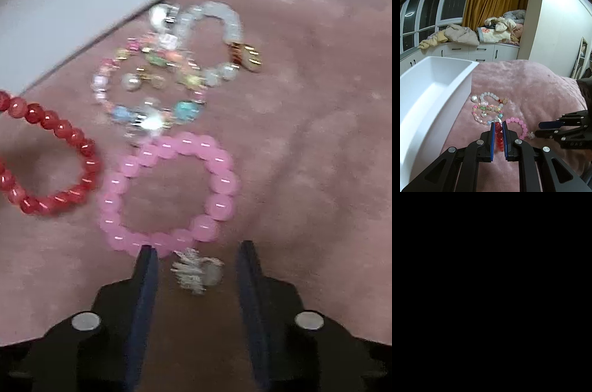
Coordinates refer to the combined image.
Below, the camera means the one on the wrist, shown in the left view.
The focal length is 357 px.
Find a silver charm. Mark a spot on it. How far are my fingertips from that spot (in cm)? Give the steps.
Where the fingertips would meet: pixel (199, 259), depth: about 12.9 cm
Silver charm: pixel (197, 272), depth: about 15.1 cm
Forward = object depth - fingertip depth = 15.1 - 12.9 = 2.2 cm
Right of the fingertips: about -0.1 cm
Down from the fingertips: about 1.2 cm
Total distance = sqrt(forward^2 + right^2 + down^2) = sqrt(2.2^2 + (-0.1)^2 + 1.2^2) = 2.5 cm
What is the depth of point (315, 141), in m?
0.167
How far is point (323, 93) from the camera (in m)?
0.179
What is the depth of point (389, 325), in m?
0.107
